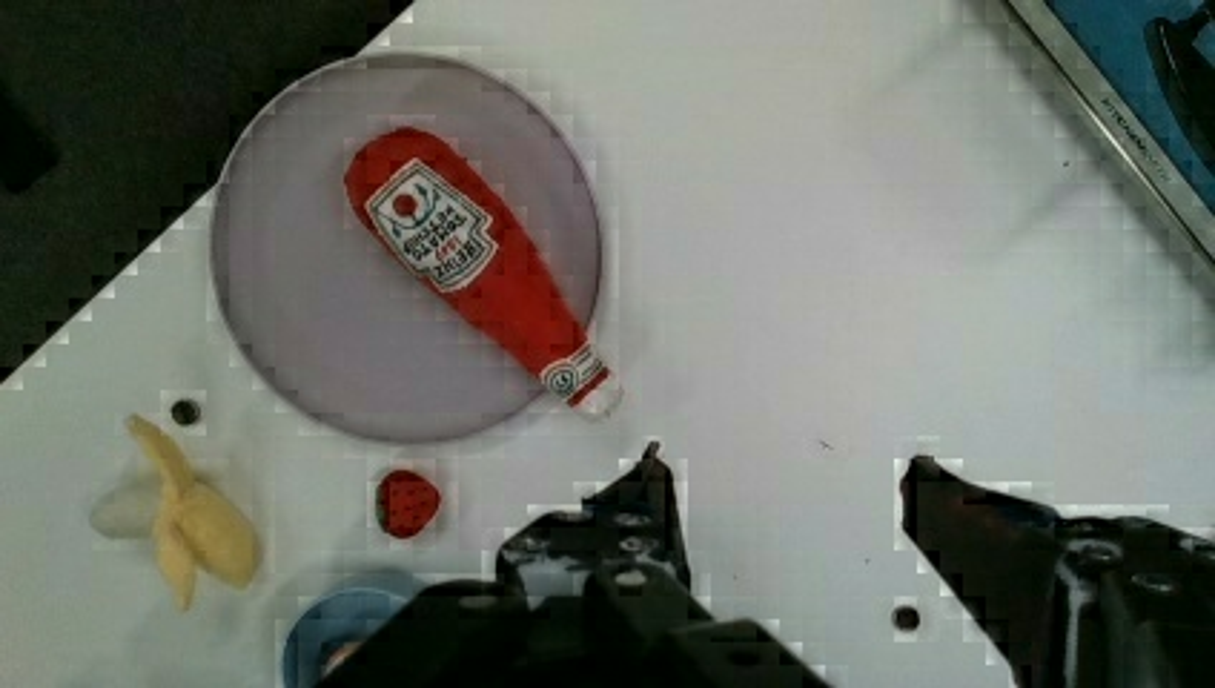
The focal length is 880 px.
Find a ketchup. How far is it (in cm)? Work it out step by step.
Location: (474, 270)
Endpoints: (366, 146), (618, 397)
Apparent size = √((618 − 366)² + (397 − 146)²) = 356 px
Physical size ≈ 21.7 cm
Depth = focal length × physical size ÷ apparent size = 880 × 21.7 ÷ 356 = 53.6 cm
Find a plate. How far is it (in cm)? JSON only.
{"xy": [285, 313], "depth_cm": 56.2}
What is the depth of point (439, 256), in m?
0.528
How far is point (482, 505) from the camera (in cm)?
57.3
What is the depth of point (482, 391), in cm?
56.7
